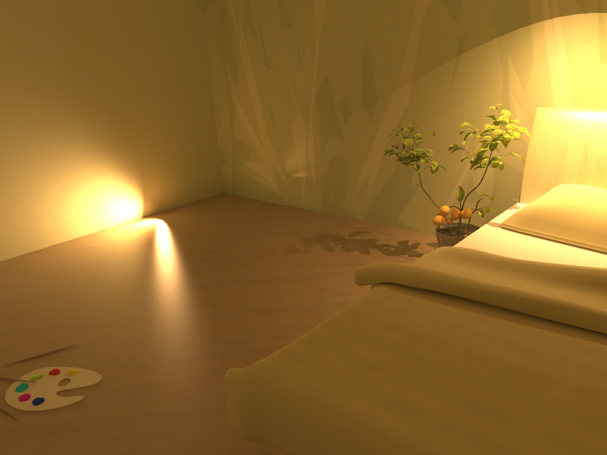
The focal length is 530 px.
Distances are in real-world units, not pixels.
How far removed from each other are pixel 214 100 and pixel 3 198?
195 cm

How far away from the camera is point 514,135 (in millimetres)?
2628

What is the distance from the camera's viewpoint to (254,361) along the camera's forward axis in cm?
228

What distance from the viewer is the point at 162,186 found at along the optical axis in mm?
4485

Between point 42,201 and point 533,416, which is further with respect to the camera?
point 42,201

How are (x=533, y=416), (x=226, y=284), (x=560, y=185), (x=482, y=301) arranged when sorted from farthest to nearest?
(x=226, y=284) → (x=560, y=185) → (x=482, y=301) → (x=533, y=416)

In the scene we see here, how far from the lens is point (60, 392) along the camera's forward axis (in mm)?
2140

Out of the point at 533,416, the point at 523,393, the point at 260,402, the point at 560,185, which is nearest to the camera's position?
the point at 533,416

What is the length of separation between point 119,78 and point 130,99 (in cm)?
18

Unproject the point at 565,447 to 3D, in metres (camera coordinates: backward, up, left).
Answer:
(-1.14, -0.48, -0.57)

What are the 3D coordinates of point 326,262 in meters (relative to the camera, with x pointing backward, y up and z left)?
(-3.27, -0.22, -0.14)

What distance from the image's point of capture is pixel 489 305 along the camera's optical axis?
1.77 m

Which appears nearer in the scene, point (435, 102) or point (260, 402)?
point (260, 402)

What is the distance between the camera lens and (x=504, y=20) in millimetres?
2944

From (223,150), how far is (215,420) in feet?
10.7

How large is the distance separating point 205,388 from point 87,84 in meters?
2.69

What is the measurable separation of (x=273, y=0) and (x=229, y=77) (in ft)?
2.65

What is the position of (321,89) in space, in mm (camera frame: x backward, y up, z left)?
(-3908, 1029, -134)

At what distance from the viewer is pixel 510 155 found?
10.3ft

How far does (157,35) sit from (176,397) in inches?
123

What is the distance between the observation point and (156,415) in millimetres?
1972

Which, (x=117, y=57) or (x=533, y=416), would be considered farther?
(x=117, y=57)

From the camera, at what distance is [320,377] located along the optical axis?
1.44 meters
